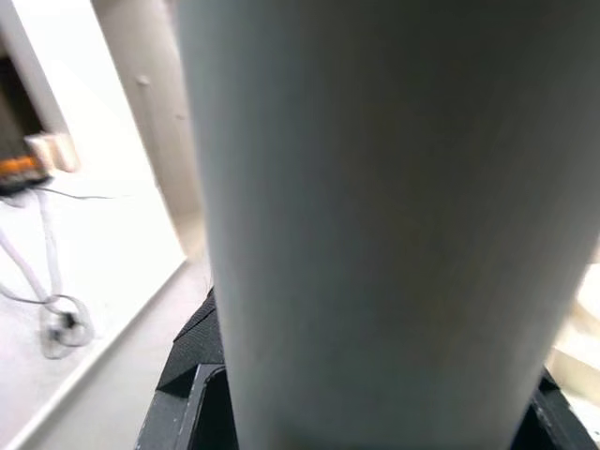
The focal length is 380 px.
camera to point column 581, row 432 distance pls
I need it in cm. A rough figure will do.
Close to 6 cm.
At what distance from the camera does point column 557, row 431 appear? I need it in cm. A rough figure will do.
About 6 cm from the camera.
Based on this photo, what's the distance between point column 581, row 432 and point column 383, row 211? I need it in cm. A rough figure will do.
They're about 5 cm apart.
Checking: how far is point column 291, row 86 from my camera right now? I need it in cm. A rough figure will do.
I'd say 4 cm.
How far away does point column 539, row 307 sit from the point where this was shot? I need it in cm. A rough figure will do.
That's 5 cm.
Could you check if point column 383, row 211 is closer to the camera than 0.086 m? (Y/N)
Y
